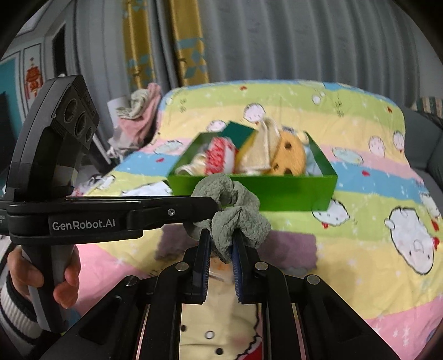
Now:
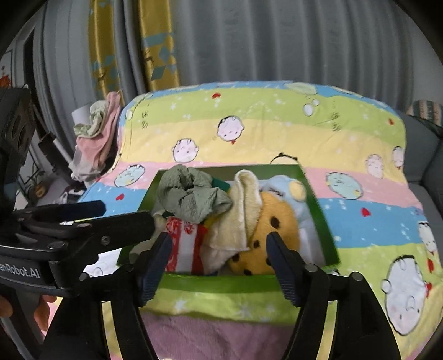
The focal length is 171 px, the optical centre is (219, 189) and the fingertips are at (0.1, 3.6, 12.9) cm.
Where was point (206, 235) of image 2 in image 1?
[240, 159]
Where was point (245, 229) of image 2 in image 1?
[268, 152]
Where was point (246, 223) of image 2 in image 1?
[269, 148]
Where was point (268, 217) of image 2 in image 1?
[284, 145]
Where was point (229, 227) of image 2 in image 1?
[257, 150]
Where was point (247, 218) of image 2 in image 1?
[270, 145]
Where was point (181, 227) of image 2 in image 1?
[225, 143]
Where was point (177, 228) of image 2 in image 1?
[223, 144]
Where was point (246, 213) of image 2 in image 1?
[269, 142]
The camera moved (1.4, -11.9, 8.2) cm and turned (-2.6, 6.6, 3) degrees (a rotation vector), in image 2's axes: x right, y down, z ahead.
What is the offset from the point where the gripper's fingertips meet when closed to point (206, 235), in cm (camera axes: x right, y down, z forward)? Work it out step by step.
Match in image 1: (240, 159)
Lens distortion: small
Corrected for the turn = (240, 159) rotated by (2.6, -6.6, -3) degrees = (219, 151)
Parallax in y = 151 - 235 = -84 px
Pixels from centre = 151 - 189 = -38 px
Depth = (focal length * move down - pixels from centre * move ahead) / parallax = (171 * (-11.9) - (-38) * 8.2) / (-84) = (-2034.9 - (-311.6)) / (-84) = -1723.3 / (-84) = 20.5 cm
Right of the camera: about -1.7 cm
Down from the camera: about 5.6 cm
From the fingertips = (right, down, depth) - fingertips = (-1.7, 5.6, 20.5) - (0.1, 3.6, 12.9) = (-1.8, 2.0, 7.6) cm
Between the fingers? no
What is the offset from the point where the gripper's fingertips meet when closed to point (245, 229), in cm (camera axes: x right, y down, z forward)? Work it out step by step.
Match in image 1: (268, 152)
Lens distortion: small
Corrected for the turn = (268, 152) rotated by (2.6, -6.6, -3) degrees = (246, 143)
Parallax in y = 143 - 229 = -86 px
Pixels from centre = 143 - 189 = -46 px
Depth = (focal length * move down - pixels from centre * move ahead) / parallax = (171 * (-11.9) - (-46) * 8.2) / (-86) = (-2034.9 - (-377.2)) / (-86) = -1657.7 / (-86) = 19.3 cm
Right of the camera = (x - centre x) * depth / focal length = (245 - 219) * 19.3 / 171 = 2.9 cm
Down from the camera = (y - centre y) * depth / focal length = (229 - 189) * 19.3 / 171 = 4.5 cm
From the fingertips = (right, down, depth) - fingertips = (2.9, 4.5, 19.3) - (0.1, 3.6, 12.9) = (2.8, 0.9, 6.4) cm
Between the fingers? no
